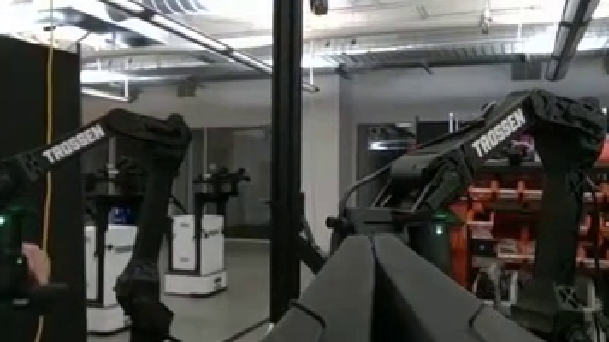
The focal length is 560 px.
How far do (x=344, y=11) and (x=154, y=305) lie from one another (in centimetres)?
432.8

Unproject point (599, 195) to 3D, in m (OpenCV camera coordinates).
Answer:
(1.075, 0.090, 1.978)

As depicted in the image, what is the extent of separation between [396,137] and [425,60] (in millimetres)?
737

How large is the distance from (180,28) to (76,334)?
3100 millimetres

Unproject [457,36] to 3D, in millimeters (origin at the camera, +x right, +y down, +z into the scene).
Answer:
(1324, -1161, 4721)

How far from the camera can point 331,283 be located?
0.082 m

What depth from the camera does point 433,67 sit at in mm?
5011

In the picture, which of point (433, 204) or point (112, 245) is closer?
point (433, 204)

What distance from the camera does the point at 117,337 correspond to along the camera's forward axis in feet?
11.834

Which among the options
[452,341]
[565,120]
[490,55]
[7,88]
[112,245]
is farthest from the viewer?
[490,55]

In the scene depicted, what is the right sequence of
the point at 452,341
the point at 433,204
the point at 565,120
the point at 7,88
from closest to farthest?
the point at 452,341 < the point at 433,204 < the point at 565,120 < the point at 7,88

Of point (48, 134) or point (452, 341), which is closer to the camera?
point (452, 341)

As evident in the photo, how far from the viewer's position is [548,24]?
4.481m

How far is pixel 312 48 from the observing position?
495.3 centimetres

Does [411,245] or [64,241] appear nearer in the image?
[411,245]

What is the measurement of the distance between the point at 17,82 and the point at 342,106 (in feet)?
11.178

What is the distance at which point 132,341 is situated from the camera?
86.8 cm

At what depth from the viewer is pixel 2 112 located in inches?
82.01

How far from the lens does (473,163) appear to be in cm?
60.6

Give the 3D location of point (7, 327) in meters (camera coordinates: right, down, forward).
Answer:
(-1.138, 0.600, 2.134)

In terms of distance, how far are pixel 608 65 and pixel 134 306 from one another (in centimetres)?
473.9

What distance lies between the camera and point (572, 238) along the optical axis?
67.6 cm

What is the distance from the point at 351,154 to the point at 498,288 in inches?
120.23
